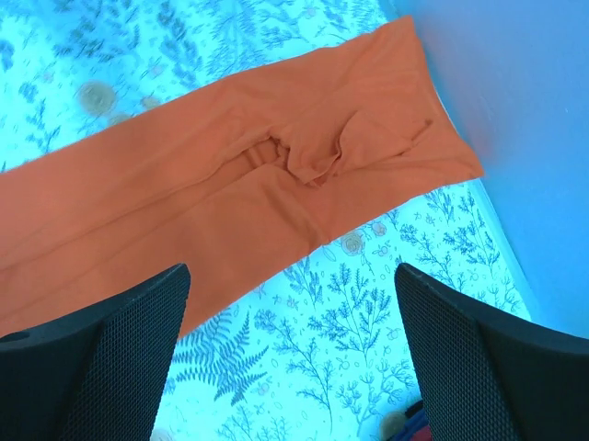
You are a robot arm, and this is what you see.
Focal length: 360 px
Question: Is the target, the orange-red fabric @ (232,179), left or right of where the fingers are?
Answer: Left, that's it.

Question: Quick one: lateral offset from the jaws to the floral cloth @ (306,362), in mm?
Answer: About 14 millimeters right, I think.

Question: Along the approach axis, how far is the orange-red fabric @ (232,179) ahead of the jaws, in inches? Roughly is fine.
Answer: 8 inches ahead.

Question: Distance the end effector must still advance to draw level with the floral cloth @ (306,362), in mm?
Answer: Around 59 millimeters forward.

